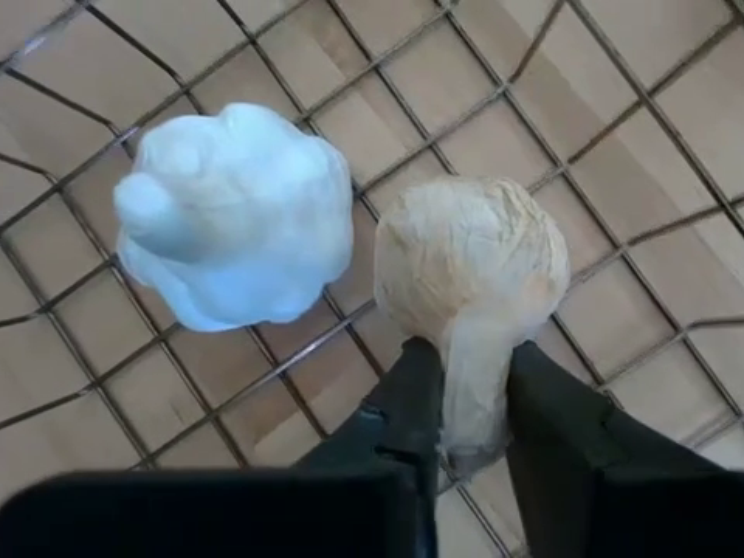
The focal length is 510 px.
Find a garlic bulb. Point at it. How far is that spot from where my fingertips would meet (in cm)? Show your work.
Where the fingertips would meet: at (469, 362), depth ≈ 10.9 cm
Garlic bulb: at (471, 258), depth ≈ 10.5 cm
Forward = object depth - fingertip depth = 10.5 - 10.9 = -0.4 cm
Right of the fingertips ≈ 0.0 cm
Down from the fingertips ≈ -2.2 cm
Distance = sqrt(forward^2 + right^2 + down^2) = sqrt((-0.4)^2 + 0.0^2 + (-2.2)^2) = 2.2 cm
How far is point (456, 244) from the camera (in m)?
0.11
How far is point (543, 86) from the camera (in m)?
0.15
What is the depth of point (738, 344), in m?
0.14
